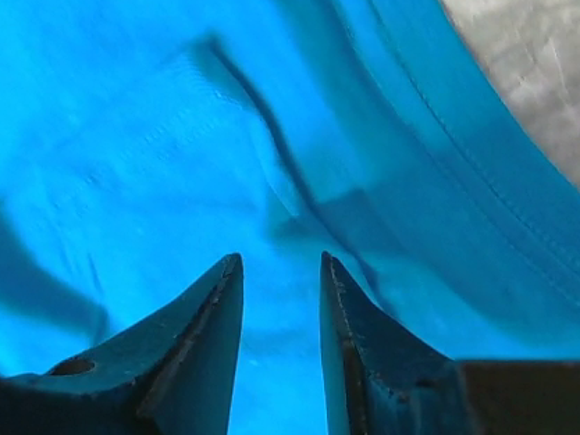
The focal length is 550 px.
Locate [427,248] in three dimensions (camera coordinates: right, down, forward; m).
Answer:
(0.038, 0.008, 0.149)

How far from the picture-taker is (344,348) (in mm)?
87

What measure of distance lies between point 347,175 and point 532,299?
0.059m

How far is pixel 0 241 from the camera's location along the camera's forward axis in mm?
197

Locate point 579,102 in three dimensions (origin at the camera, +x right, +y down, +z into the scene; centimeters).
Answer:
(6.8, -2.7, 12.6)

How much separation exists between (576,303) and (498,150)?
0.149 ft

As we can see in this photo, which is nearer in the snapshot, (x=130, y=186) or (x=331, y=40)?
(x=331, y=40)

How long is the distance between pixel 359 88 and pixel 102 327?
0.412ft

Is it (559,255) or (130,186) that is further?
(130,186)

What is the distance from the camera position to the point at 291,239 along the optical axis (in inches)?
6.41

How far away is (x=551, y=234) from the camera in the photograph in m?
0.135

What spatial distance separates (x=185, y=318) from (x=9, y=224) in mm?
129

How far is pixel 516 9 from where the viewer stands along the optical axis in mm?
123

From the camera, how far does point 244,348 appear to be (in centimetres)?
18.3

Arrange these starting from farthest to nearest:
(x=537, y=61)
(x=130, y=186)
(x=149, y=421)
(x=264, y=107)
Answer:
(x=130, y=186) → (x=264, y=107) → (x=537, y=61) → (x=149, y=421)

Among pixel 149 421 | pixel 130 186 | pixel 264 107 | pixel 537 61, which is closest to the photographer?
pixel 149 421

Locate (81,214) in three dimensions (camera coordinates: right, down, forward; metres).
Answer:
(-0.069, -0.001, 0.183)

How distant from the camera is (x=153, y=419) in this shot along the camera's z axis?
64 mm

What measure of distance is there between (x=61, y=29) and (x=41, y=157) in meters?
0.044

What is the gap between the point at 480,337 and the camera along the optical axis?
15.4 centimetres

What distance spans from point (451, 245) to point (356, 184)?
30 millimetres

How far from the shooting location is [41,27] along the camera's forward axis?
0.163 metres

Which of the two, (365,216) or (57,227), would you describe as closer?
(365,216)
